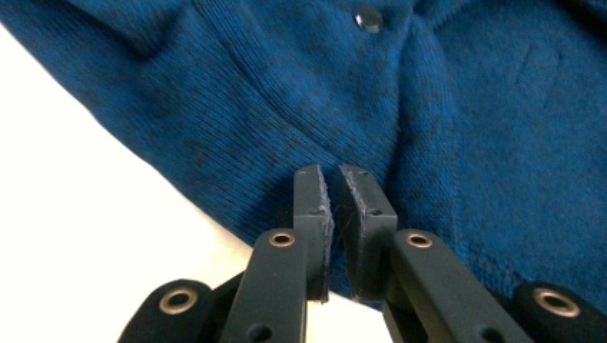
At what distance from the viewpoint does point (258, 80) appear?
0.331 ft

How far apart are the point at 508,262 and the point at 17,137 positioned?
184 millimetres

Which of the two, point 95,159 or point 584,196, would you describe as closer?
point 95,159

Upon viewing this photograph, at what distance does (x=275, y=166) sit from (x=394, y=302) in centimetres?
5.1

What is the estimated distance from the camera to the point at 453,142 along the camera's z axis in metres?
0.113

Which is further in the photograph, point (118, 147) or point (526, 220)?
point (526, 220)

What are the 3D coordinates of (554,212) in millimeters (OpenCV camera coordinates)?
(102, 17, 126)

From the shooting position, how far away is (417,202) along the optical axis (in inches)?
3.91

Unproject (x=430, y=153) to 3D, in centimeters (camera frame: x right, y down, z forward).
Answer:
(4.3, -0.6, 10.5)

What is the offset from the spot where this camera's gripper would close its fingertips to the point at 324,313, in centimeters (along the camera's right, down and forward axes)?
(-0.2, 4.6, 0.4)

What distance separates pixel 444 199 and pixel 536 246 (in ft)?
0.169

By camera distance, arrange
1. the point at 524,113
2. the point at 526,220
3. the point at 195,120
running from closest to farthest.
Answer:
1. the point at 195,120
2. the point at 526,220
3. the point at 524,113

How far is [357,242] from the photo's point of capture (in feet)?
0.256

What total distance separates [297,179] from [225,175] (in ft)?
0.074

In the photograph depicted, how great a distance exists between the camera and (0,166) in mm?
109

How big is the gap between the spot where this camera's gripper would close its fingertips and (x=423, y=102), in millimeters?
48

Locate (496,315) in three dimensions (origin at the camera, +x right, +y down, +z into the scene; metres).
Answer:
(0.031, 0.023, 0.049)

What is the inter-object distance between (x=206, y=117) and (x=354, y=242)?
5.9 cm

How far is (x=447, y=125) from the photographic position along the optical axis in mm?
114

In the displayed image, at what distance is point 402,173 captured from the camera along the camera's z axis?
0.105m

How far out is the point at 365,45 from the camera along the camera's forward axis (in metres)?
0.124

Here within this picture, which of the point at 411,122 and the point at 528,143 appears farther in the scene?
the point at 528,143

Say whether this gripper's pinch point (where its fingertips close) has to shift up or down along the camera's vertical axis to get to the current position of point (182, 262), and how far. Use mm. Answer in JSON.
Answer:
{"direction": "down", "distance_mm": 26}

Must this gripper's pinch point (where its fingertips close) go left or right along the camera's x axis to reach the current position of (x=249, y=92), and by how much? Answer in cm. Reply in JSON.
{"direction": "left", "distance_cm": 2.7}

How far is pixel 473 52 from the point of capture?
5.83 inches

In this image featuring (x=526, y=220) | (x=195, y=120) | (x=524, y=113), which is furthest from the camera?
(x=524, y=113)

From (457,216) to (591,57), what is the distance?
0.442ft
